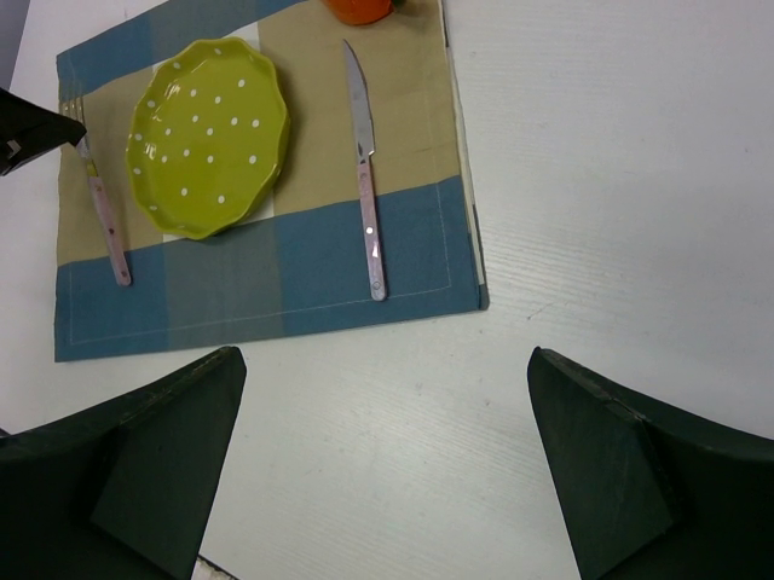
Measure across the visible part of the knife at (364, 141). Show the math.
True span: about 21.7 cm
Opposite edges: (355, 52), (380, 300)
Apparent span = sqrt((380 - 355)^2 + (300 - 52)^2) = 249 px
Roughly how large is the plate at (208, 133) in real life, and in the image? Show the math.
True span: about 19.3 cm
Opposite edges: (193, 239), (222, 39)
Apparent span = sqrt((222 - 193)^2 + (239 - 39)^2) = 202 px
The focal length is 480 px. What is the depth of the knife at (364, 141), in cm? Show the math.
Distance = focal length * true span / apparent span = 480 * 21.7 / 249 = 41.8 cm
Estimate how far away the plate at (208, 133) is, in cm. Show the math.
Distance = focal length * true span / apparent span = 480 * 19.3 / 202 = 45.9 cm
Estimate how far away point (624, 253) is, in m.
0.318
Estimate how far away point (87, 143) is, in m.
0.529
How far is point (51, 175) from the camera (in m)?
0.560
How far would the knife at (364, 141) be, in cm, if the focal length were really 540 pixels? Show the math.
Distance = focal length * true span / apparent span = 540 * 21.7 / 249 = 47.1 cm
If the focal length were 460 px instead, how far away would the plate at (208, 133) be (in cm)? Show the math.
Distance = focal length * true span / apparent span = 460 * 19.3 / 202 = 44.0 cm
